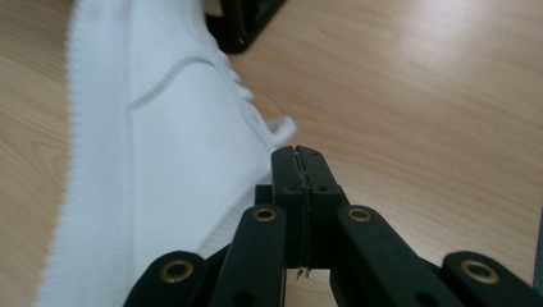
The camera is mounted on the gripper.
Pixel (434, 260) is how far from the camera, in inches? About 7.0 inches.
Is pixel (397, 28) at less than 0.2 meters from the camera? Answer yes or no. No.
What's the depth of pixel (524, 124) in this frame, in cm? About 22.1 centimeters.
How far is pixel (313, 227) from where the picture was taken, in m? About 0.077 meters.
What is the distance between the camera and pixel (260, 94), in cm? About 24.5 centimeters.
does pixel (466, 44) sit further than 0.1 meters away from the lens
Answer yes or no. Yes.
